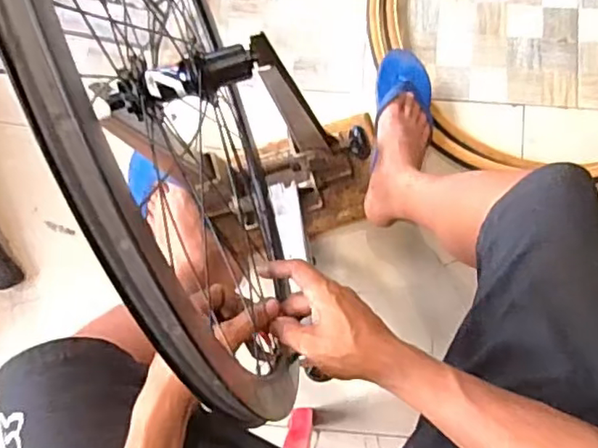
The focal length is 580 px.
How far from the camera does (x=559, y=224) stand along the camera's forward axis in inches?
19.87

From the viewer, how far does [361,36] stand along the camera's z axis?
3.577ft

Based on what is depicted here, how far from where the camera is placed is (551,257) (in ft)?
1.613

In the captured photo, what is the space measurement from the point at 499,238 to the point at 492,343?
0.334 ft

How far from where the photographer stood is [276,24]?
1.116 metres

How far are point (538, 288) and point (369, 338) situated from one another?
15.3 cm

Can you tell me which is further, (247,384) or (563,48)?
(563,48)

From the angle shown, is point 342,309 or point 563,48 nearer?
point 342,309

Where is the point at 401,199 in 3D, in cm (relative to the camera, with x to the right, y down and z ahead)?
(15.3, -3.6, 84.3)

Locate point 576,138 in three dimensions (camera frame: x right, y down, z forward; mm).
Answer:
(506, -155, 998)

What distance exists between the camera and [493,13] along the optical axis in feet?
3.482

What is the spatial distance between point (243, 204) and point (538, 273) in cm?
56.6

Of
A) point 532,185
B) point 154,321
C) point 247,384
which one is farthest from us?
point 532,185

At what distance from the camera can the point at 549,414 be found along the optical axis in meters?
0.416

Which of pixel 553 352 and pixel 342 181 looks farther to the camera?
pixel 342 181

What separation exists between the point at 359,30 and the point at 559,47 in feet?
1.241

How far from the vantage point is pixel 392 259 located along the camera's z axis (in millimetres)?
1014

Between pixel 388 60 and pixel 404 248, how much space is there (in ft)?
1.088

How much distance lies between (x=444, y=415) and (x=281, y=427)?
2.012 feet

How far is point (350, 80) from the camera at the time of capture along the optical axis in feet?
3.602

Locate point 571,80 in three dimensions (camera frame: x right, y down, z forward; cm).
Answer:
(51.0, -26.9, 102.4)

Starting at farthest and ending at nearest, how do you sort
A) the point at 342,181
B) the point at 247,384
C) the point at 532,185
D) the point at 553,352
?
the point at 342,181, the point at 532,185, the point at 553,352, the point at 247,384

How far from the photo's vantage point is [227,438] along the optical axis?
56.0 centimetres
